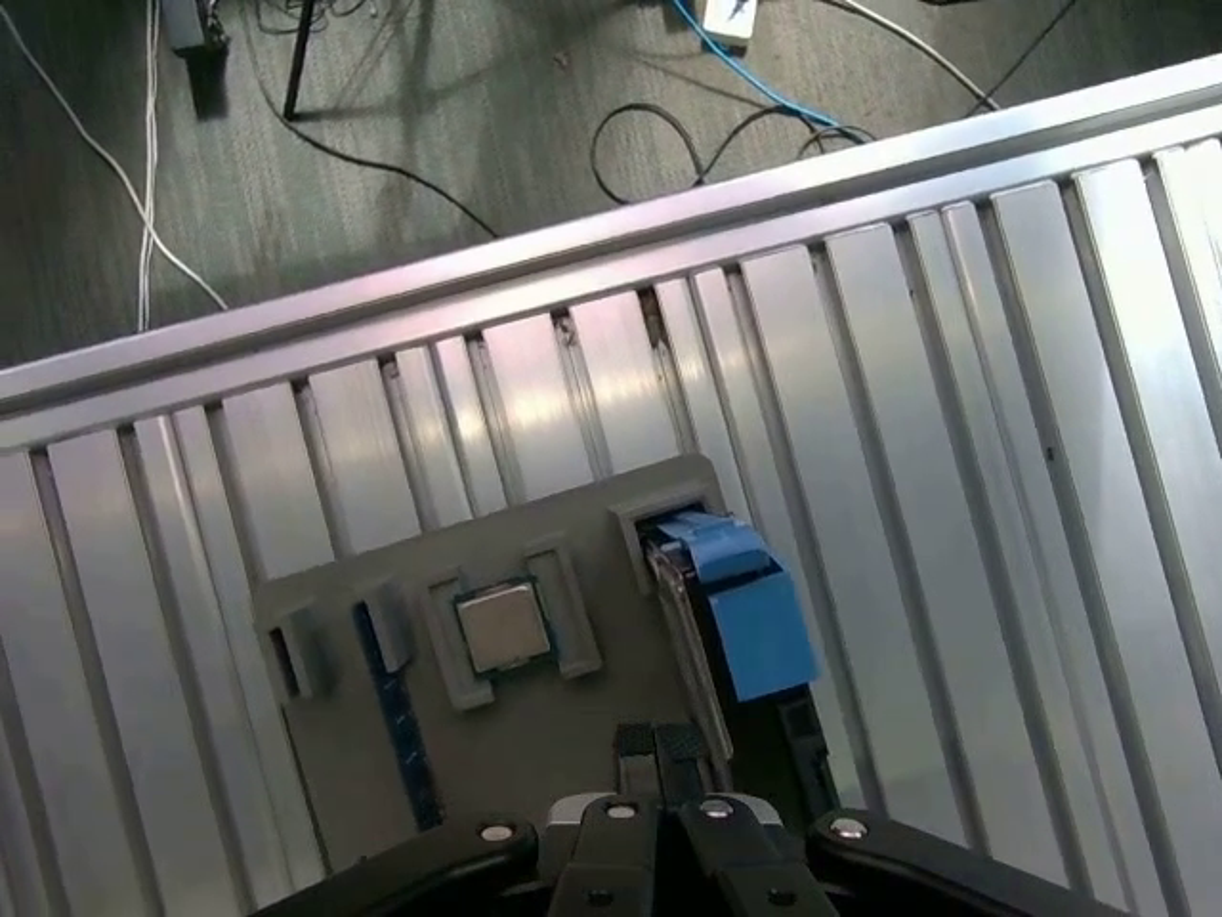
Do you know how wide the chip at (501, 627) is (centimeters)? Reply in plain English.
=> Side to side, the width of the chip at (501, 627) is about 3.2 cm.
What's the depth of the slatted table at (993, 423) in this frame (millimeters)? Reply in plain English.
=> In camera coordinates, the slatted table at (993, 423) has a depth of 342 mm.
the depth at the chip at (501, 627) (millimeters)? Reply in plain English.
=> In this image, the depth of the chip at (501, 627) is roughly 314 mm.
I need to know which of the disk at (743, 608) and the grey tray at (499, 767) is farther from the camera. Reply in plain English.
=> Checking the disk at (743, 608) against the grey tray at (499, 767), the farther from the camera turns out to be the grey tray.
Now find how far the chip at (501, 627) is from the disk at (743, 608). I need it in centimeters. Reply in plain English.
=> The vector from the disk at (743, 608) to the chip at (501, 627) has a length of 16.0 cm.
